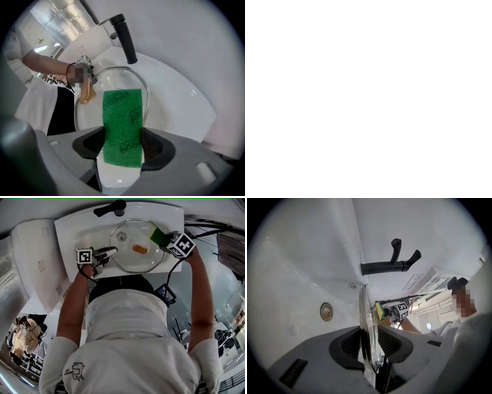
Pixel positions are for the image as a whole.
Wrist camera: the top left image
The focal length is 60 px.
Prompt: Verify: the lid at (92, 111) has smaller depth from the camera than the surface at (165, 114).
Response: Nope

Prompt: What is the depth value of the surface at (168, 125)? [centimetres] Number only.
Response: 11.0

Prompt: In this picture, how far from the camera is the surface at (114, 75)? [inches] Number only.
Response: 9.3

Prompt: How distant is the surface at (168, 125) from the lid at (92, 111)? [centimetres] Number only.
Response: 25.0

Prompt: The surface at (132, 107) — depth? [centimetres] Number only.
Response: 10.3

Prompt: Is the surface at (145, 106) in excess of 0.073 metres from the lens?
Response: Yep

